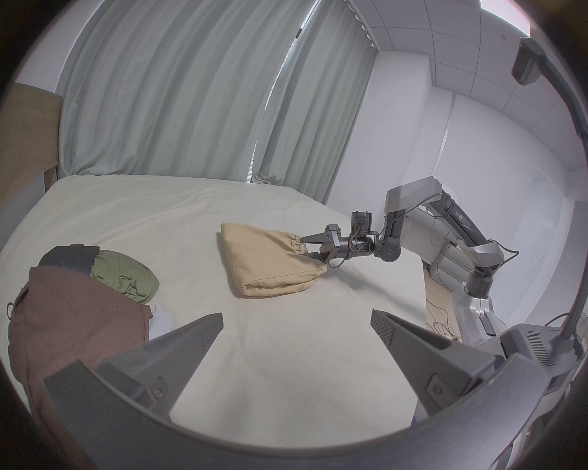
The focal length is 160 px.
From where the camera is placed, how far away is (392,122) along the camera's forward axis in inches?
64.81

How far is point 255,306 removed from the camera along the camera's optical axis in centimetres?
28.2

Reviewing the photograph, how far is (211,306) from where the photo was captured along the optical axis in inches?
9.68

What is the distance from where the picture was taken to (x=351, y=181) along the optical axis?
82.93 inches

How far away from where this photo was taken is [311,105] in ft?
4.417

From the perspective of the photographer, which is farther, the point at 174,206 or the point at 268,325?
the point at 174,206

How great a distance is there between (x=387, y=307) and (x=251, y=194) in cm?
94.8

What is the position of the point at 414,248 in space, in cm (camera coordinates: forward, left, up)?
(213.1, -189.6, -19.8)

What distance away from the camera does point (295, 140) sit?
1457mm

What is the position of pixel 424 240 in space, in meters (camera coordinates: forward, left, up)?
(2.028, -2.016, -0.085)

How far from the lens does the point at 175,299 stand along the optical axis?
22.7cm

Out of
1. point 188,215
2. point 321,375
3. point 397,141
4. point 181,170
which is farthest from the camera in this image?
point 397,141

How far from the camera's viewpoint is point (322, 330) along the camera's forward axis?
27.6cm

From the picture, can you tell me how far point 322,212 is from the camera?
3.746 ft

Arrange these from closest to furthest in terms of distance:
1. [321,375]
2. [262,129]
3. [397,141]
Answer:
[321,375] < [262,129] < [397,141]

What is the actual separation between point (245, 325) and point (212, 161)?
120.9 cm

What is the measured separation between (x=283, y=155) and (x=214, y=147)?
2.251ft

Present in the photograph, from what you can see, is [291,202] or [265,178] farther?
[265,178]

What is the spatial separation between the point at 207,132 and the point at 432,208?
1.300 metres

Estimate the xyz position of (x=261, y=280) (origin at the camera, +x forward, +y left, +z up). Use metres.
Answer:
(0.297, 0.063, -0.087)

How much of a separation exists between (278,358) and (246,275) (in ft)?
0.514

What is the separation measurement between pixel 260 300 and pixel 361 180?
2202 millimetres

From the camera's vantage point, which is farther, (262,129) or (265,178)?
(265,178)
